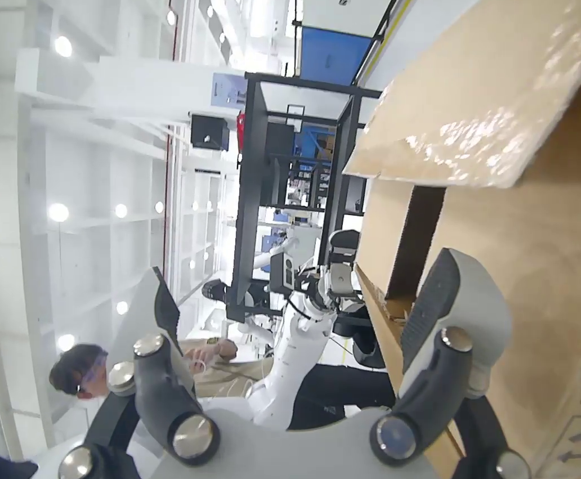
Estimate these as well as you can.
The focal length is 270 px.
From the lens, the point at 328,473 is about 0.05 m away.
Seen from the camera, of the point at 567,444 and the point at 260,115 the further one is the point at 260,115.
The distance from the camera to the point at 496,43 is 0.11 m.
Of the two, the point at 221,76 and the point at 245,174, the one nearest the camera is the point at 245,174.
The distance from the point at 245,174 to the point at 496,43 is 0.83 m.
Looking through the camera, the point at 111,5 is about 4.02 m away.
